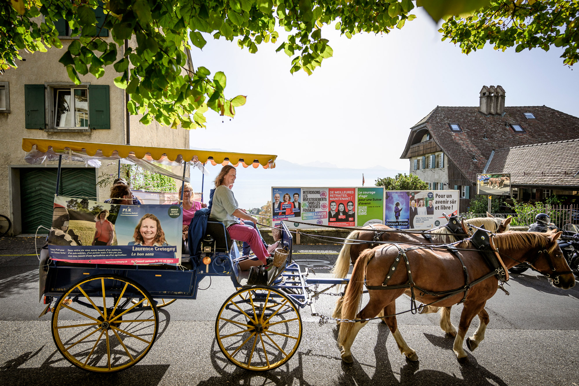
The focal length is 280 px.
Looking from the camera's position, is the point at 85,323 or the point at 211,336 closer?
the point at 85,323

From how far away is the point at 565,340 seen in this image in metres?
3.61

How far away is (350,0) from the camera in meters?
3.71

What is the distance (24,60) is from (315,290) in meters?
11.8

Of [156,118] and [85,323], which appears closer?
[85,323]

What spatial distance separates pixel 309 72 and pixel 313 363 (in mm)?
3435

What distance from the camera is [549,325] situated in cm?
397

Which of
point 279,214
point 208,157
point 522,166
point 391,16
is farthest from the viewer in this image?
point 522,166

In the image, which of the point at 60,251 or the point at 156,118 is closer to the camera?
the point at 60,251

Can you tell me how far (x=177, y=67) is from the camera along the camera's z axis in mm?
2541

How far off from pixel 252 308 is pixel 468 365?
2.68 metres

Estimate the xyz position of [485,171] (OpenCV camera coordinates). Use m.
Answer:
(14.03, -1.51, 20.19)

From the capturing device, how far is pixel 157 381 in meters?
2.78

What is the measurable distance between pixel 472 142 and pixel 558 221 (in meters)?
14.8

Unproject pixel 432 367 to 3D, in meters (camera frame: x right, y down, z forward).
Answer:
(1.54, 1.89, 3.05)

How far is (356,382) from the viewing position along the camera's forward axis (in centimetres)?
280

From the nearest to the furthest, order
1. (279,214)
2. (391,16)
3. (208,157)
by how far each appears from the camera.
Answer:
1. (391,16)
2. (208,157)
3. (279,214)

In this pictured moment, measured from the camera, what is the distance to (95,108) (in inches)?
379

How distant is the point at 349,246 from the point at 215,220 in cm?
201

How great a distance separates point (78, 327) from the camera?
376 cm

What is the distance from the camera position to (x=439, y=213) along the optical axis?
9602mm

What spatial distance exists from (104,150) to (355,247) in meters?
3.69

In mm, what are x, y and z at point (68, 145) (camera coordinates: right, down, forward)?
(-2386, -509, 3047)
